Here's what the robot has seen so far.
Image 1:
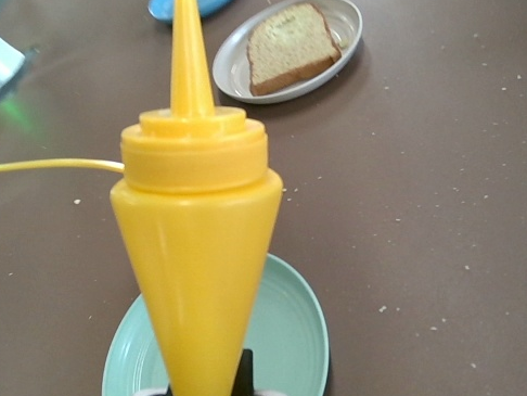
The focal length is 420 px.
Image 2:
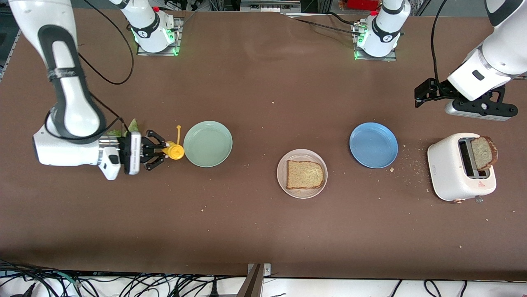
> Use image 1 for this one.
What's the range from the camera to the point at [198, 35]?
4.0 in
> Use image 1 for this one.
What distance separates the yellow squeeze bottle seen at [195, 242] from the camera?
3.8 in
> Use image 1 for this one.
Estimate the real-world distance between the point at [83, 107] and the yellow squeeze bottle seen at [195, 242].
27.3 in
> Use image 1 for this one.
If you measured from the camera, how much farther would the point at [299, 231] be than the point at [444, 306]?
3.4 in
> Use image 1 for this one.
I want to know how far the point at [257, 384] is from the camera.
12.6 in
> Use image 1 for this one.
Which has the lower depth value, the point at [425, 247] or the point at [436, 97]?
The point at [425, 247]
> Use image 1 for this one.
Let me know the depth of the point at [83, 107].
27.7 in
